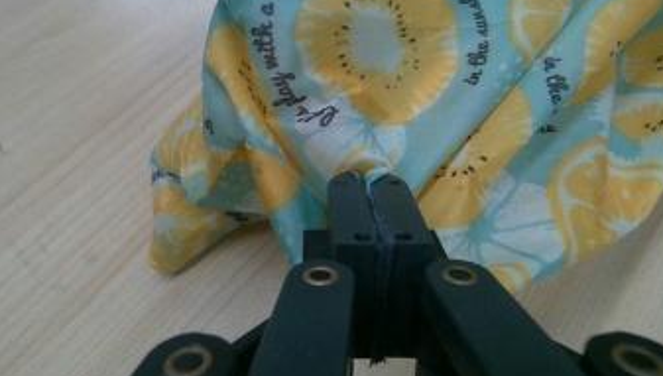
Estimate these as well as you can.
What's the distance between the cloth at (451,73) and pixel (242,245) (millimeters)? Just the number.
103
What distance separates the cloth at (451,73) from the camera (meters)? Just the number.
0.134
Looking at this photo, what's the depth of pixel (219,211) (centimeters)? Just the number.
15.8
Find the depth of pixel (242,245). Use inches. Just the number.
6.9
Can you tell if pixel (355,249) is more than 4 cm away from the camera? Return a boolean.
true
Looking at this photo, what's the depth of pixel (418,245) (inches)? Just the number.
3.1
